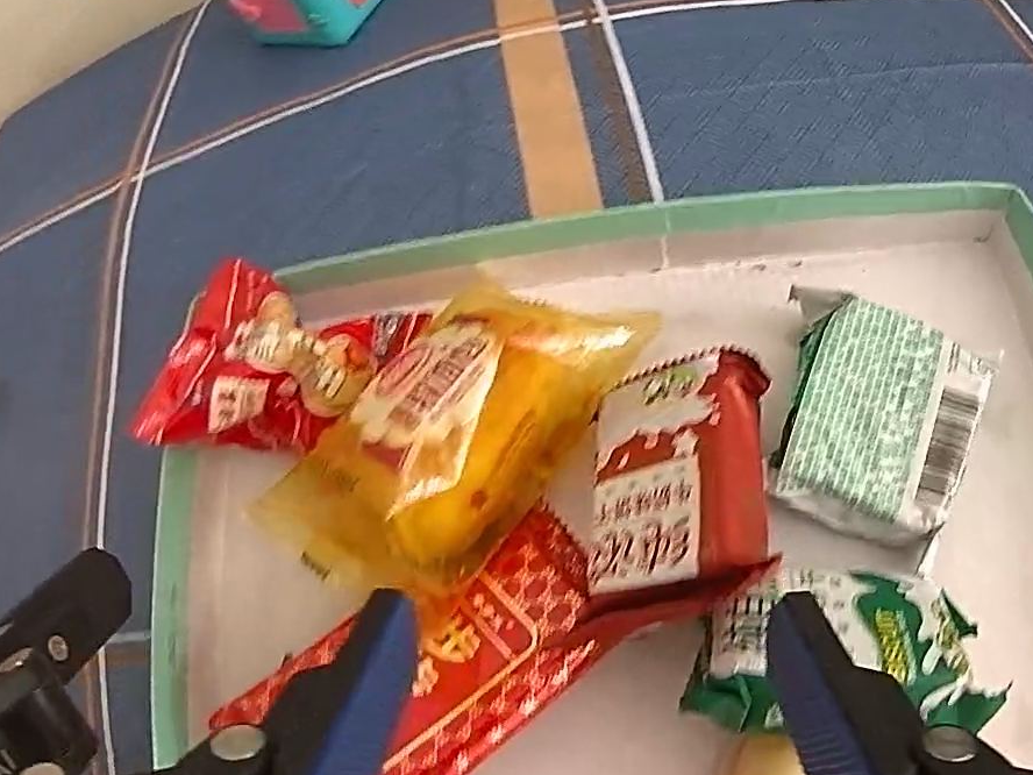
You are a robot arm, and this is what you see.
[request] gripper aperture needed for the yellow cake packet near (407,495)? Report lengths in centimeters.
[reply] 5.4
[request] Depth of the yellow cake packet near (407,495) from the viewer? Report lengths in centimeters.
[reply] 16.2
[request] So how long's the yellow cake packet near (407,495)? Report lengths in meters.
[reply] 0.096
